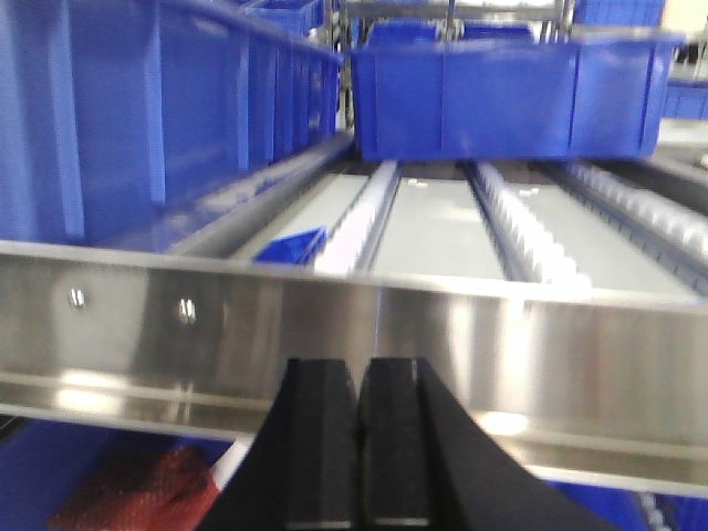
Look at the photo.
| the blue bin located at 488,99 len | 421 millimetres |
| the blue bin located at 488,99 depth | 781 millimetres |
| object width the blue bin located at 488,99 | 159 millimetres |
